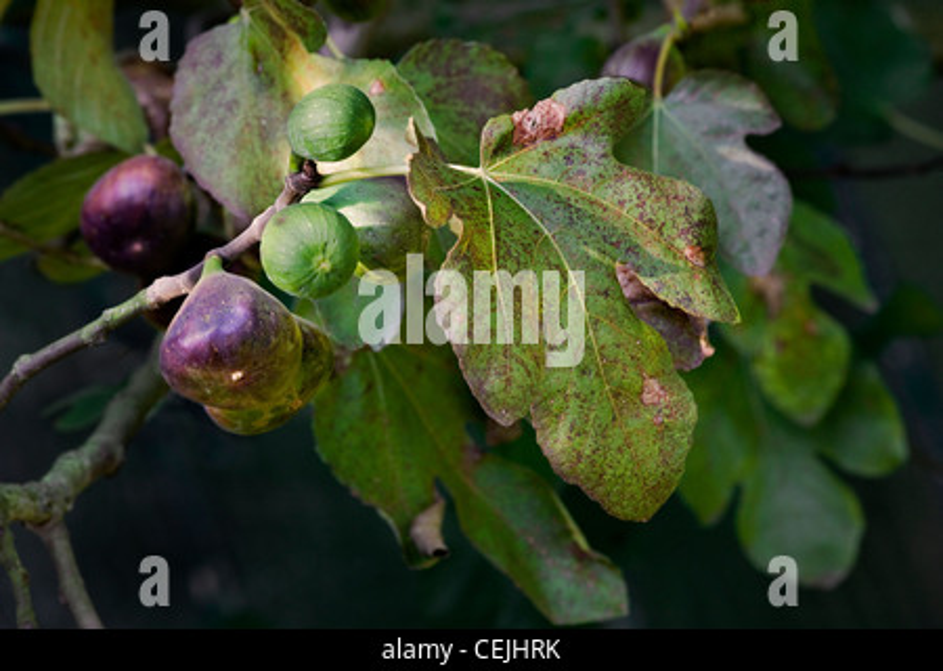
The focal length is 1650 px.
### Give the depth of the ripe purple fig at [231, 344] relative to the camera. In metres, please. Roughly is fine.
0.49

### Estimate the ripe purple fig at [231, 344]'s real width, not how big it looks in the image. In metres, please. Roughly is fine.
0.04

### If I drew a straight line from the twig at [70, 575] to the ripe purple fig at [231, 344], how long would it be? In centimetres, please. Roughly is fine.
17

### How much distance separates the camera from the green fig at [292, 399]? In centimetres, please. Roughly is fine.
53

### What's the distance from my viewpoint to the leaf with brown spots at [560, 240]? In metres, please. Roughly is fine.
0.55

